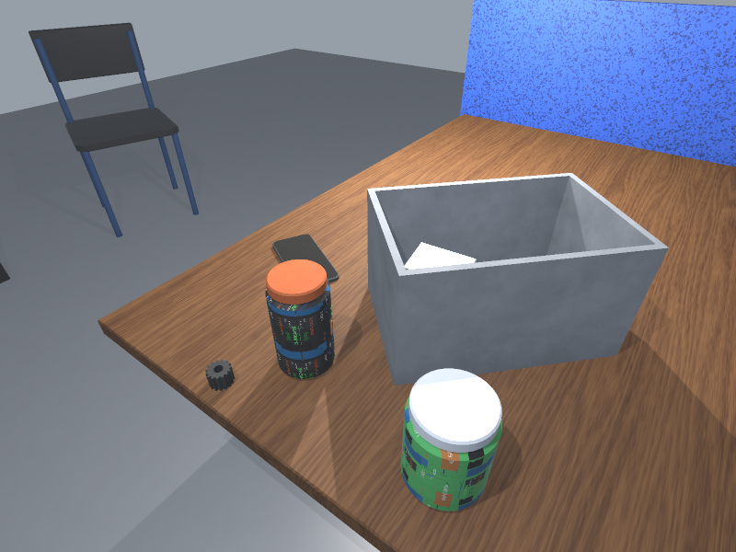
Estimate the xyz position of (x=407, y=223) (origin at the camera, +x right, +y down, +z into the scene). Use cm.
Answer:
(5.6, -7.6, 62.9)

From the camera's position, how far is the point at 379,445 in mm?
477

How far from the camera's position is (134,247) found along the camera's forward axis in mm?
2076

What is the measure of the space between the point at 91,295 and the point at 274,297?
1672 millimetres

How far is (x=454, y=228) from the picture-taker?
2.126ft

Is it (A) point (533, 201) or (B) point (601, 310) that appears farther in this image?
(A) point (533, 201)

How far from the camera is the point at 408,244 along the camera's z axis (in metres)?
0.652

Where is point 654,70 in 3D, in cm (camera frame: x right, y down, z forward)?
(69.6, -49.9, 106.5)

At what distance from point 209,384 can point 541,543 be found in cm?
39.6

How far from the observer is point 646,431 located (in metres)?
0.488

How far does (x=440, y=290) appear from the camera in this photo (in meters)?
0.459

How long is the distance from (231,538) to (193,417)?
15.55 inches

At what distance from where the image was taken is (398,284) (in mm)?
446

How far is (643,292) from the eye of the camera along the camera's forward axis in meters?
0.513

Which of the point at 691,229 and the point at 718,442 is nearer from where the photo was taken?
the point at 718,442

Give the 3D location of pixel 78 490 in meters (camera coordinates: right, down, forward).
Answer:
(-0.759, 0.564, 1.150)

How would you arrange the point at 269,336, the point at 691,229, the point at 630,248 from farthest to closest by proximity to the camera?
the point at 691,229 > the point at 269,336 > the point at 630,248

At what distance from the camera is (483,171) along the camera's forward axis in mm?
1050

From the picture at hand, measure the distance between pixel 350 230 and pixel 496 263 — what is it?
1.387 feet

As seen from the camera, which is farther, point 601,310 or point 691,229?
point 691,229

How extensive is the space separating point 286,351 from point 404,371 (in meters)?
0.143

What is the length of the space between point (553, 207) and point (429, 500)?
1.485 ft

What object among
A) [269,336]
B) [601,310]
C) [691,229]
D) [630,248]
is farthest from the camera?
[691,229]
